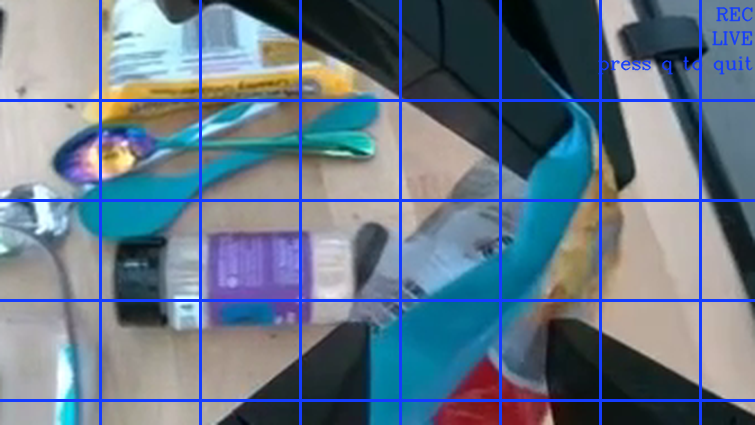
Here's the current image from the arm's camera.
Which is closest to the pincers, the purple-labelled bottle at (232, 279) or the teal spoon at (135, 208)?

The purple-labelled bottle is the closer one.

